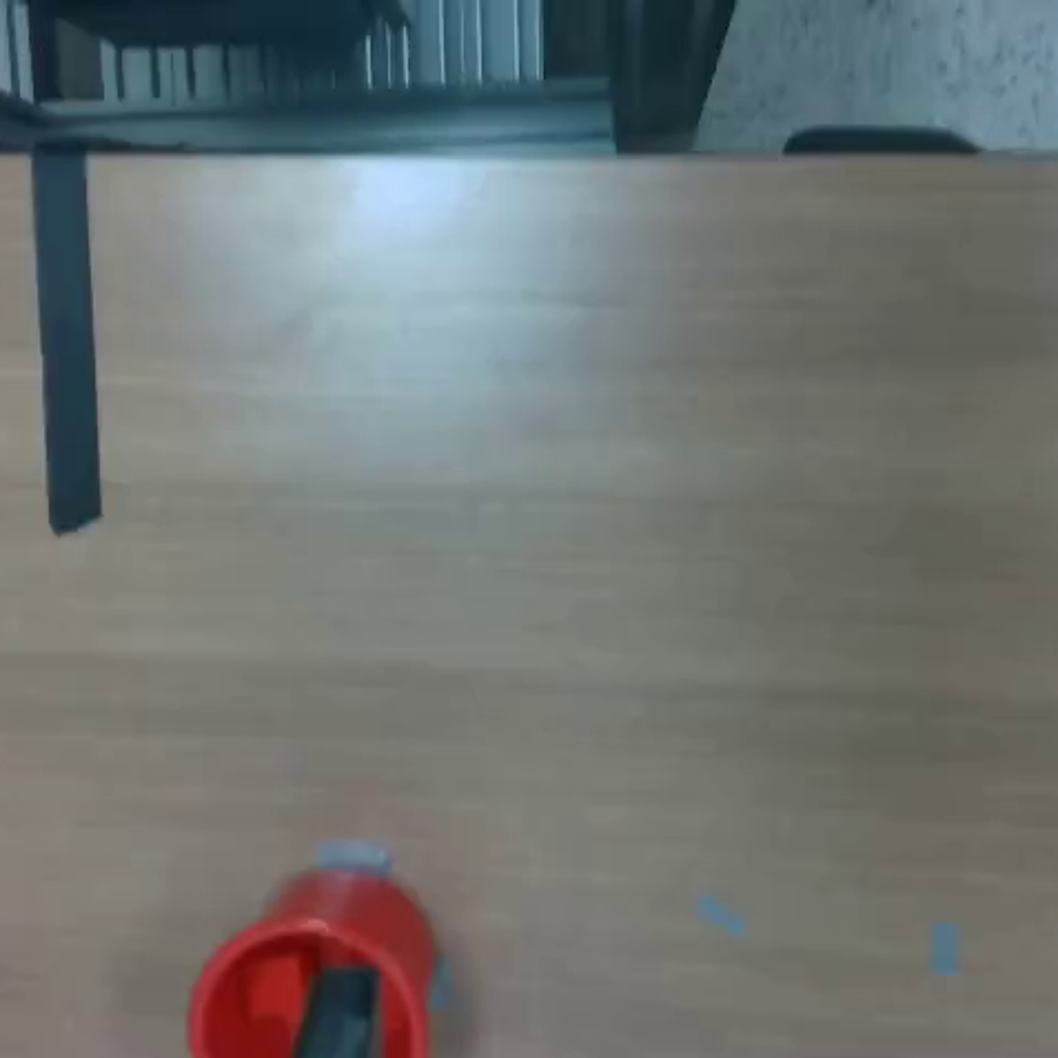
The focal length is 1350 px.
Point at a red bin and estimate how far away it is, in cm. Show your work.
Location: (336, 919)
Endpoints: (205, 967), (433, 967)
Apparent size = 433 − 205 = 228 px
True size ≈ 9.4 cm
Depth = focal length × true size / apparent size = 1350 × 9.4 / 228 = 55.7 cm
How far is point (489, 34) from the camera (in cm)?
106.2
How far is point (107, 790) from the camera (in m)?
0.606
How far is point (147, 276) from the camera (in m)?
0.570
